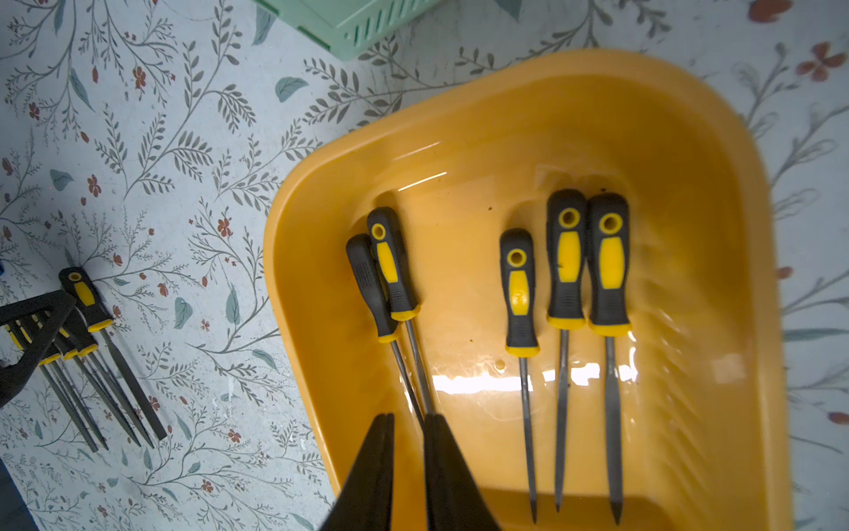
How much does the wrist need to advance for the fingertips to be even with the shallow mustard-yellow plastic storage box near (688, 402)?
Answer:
0.023 meters
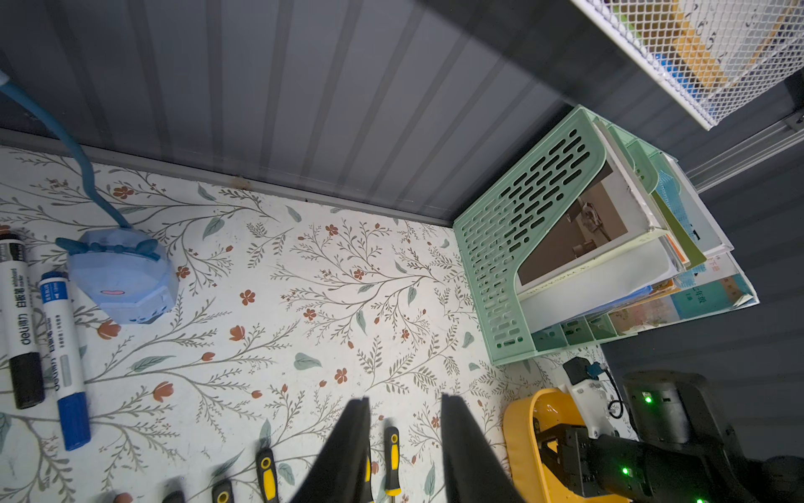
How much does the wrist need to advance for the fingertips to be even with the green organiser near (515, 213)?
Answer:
0.347 meters
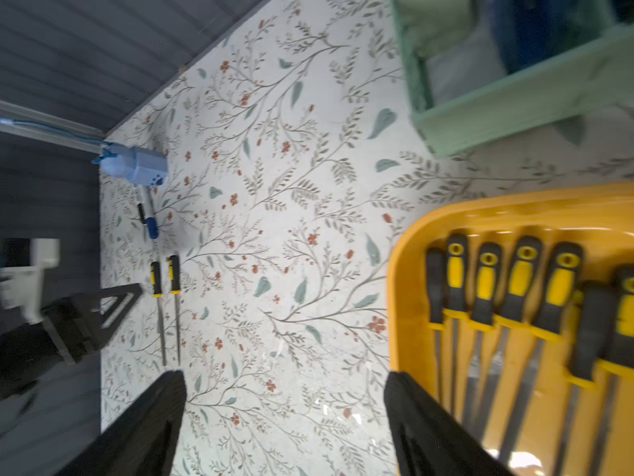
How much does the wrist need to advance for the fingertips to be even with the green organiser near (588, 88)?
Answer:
0.111 meters
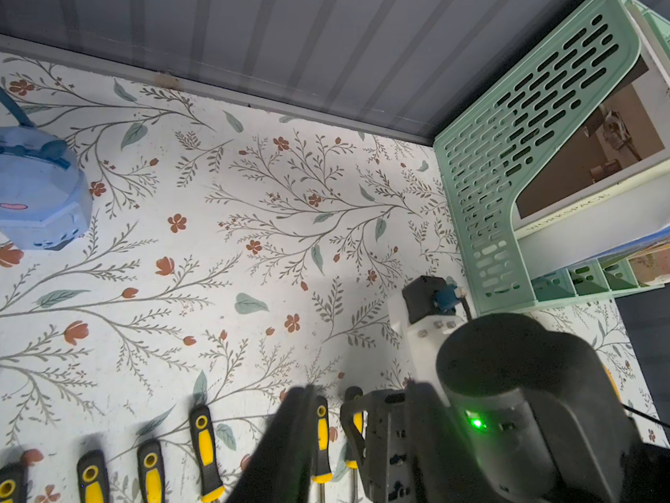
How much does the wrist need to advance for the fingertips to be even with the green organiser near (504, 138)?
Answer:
0.358 meters
